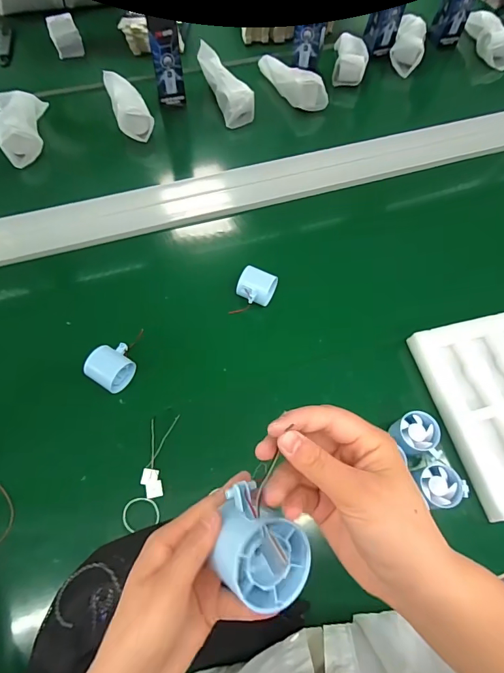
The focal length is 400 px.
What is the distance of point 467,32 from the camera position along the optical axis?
3.611 feet

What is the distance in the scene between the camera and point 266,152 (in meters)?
1.225

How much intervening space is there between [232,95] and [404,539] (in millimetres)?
938

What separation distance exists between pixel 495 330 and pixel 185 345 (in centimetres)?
51.4

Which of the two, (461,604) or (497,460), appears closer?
(461,604)

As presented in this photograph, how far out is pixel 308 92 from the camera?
37.20 inches

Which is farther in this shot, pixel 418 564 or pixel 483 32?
pixel 483 32

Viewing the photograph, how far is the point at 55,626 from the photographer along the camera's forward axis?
469 millimetres

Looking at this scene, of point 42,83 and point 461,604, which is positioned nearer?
point 461,604

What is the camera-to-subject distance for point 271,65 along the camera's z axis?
3.142ft

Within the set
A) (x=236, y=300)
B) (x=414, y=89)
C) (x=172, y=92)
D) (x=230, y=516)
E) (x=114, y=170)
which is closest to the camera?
(x=230, y=516)

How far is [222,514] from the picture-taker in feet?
0.869

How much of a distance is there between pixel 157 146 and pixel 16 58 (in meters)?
0.424

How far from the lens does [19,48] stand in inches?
40.74

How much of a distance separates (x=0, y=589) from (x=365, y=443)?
55.8cm

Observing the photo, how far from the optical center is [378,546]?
207 millimetres

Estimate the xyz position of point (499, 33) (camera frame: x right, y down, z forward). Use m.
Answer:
(0.656, -0.801, 1.058)

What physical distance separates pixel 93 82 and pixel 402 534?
4.407 feet

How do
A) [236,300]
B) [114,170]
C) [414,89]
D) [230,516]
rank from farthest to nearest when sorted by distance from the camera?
1. [114,170]
2. [414,89]
3. [236,300]
4. [230,516]

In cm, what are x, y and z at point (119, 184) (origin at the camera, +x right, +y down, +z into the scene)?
(-50.1, -57.2, 150.8)

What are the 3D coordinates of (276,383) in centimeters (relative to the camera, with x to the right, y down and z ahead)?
(4.2, 8.2, 68.9)

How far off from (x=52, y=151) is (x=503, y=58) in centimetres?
133.3

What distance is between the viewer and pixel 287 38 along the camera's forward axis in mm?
1036
